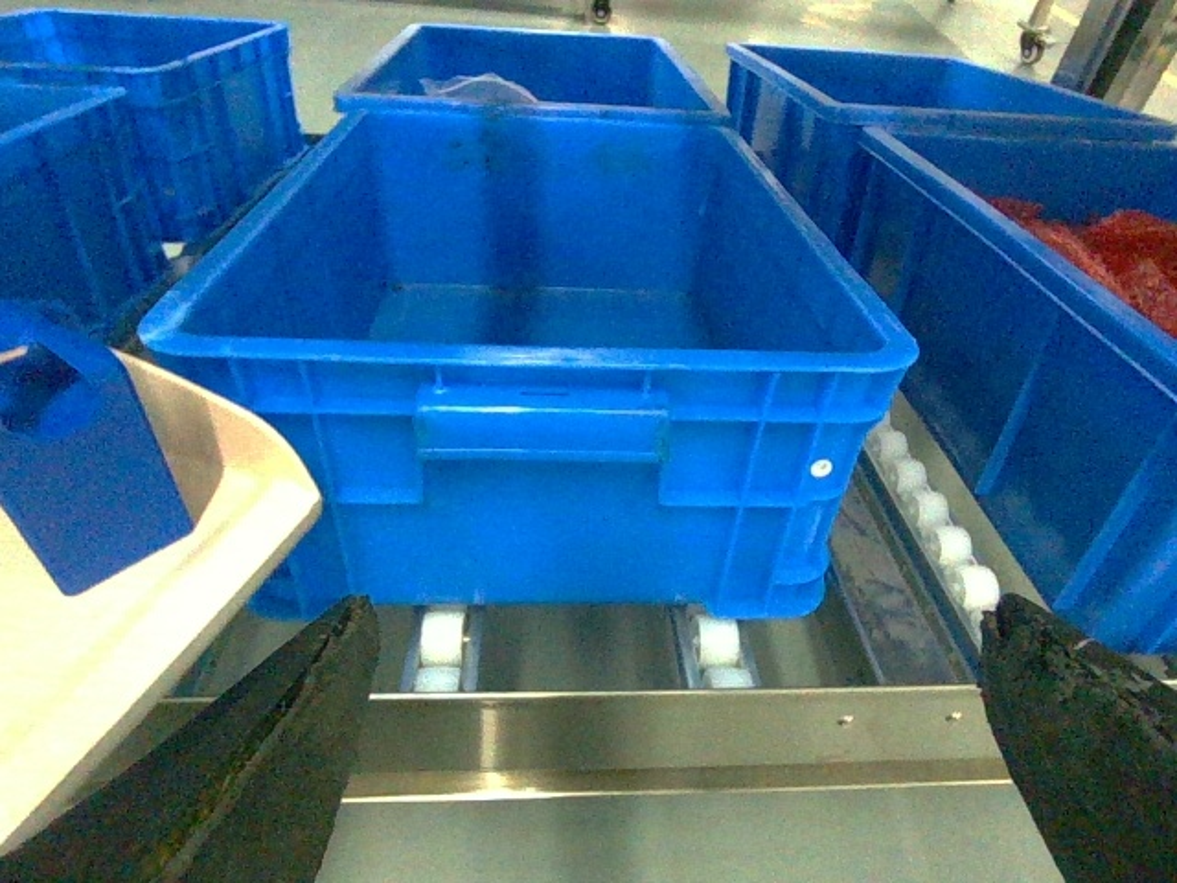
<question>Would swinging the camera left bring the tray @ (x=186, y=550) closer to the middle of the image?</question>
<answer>Yes</answer>
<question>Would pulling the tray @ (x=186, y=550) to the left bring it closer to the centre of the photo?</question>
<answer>No</answer>
